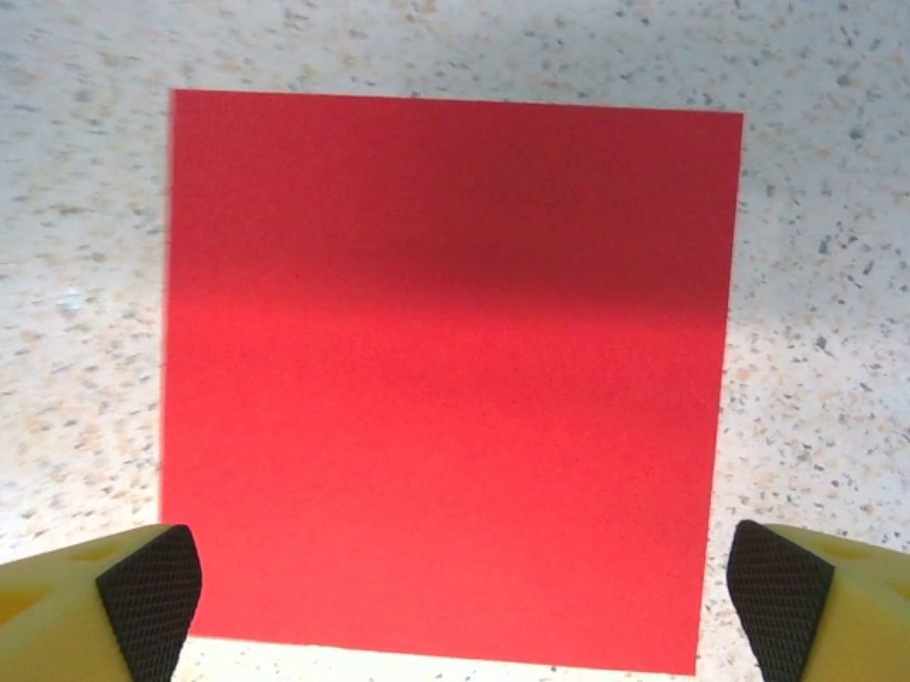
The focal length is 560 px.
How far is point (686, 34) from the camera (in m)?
0.178
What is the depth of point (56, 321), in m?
0.191
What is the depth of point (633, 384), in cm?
18.5
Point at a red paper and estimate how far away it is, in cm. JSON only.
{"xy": [447, 311], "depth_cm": 18.6}
